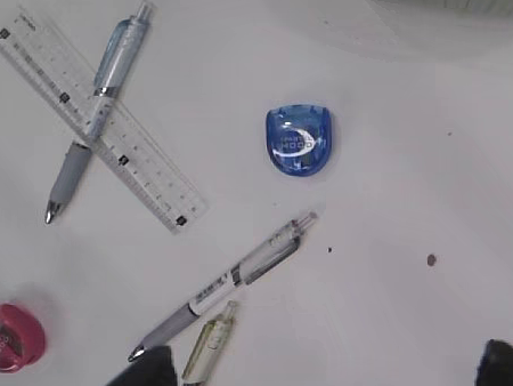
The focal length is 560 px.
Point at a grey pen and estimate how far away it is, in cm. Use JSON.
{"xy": [284, 241], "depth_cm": 33.1}
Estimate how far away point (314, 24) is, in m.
0.325
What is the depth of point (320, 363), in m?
0.344
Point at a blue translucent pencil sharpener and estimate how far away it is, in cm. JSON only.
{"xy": [296, 129], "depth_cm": 31.5}
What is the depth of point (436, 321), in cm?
33.0
